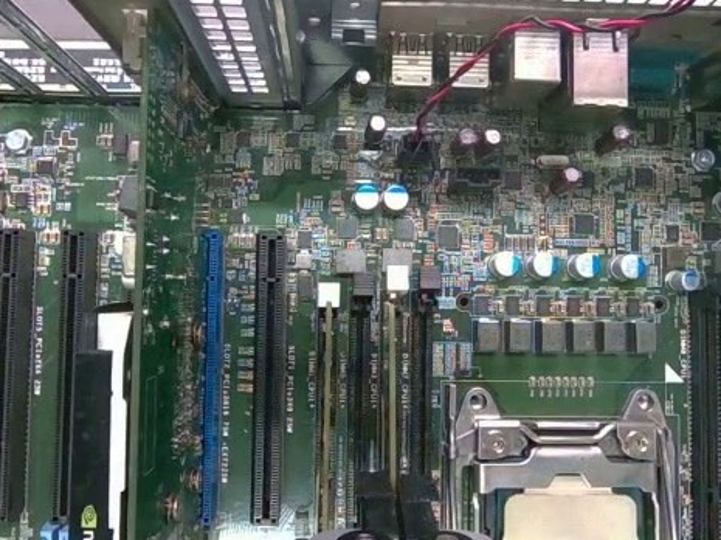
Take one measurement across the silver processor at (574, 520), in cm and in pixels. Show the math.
Physical size: about 4.4 cm
Edges: (503, 518), (638, 523)
Size in pixels = sqrt((638 - 503)^2 + (523 - 518)^2) = 135 px
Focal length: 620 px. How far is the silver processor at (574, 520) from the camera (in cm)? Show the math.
Distance = focal length * physical size / size in pixels = 620 * 4.4 / 135 = 20.2 cm
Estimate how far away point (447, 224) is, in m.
0.20
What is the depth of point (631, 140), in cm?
20.9
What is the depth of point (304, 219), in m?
0.20
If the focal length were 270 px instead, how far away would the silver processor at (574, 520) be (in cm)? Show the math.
Distance = focal length * physical size / size in pixels = 270 * 4.4 / 135 = 8.8 cm
